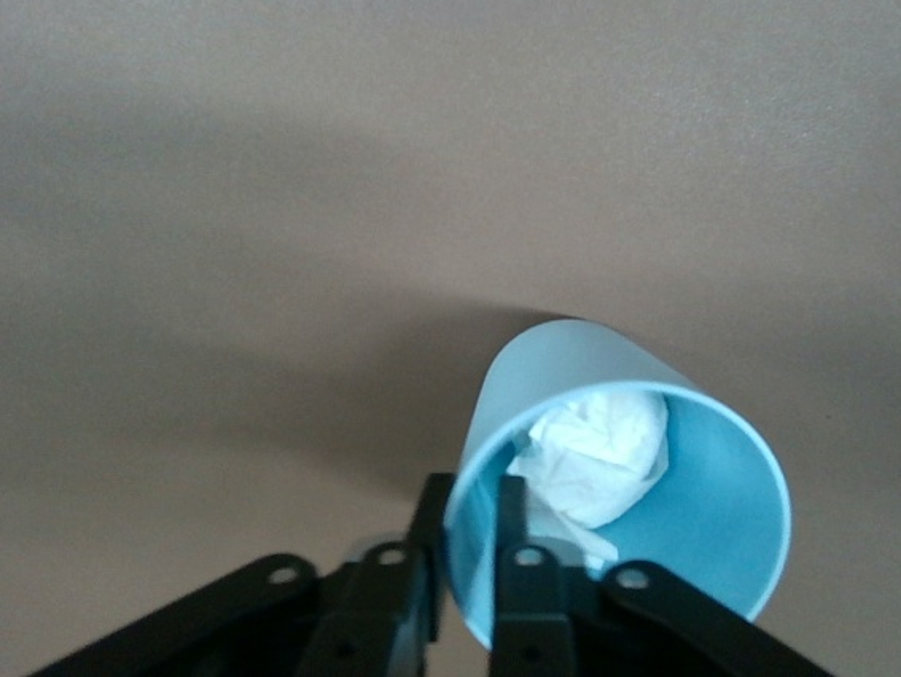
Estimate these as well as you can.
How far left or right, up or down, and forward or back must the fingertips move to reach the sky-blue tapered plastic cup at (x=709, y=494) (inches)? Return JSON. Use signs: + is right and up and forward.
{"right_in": 2.5, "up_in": 0.4, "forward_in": 0.1}
